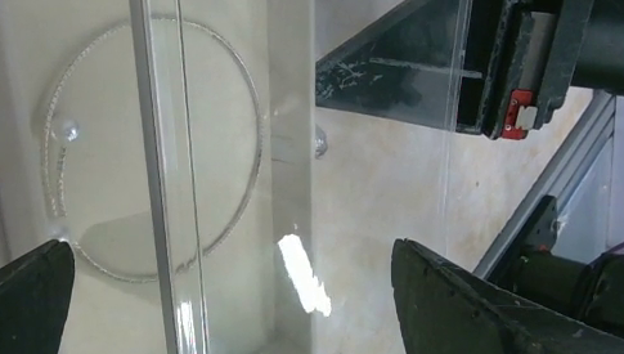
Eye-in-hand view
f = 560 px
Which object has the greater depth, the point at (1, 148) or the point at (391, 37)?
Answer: point at (391, 37)
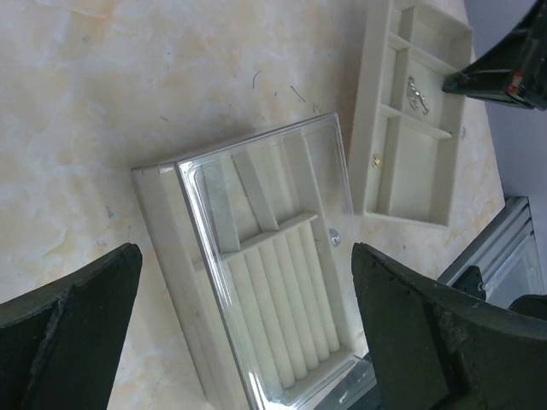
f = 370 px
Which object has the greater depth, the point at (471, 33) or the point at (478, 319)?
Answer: point at (471, 33)
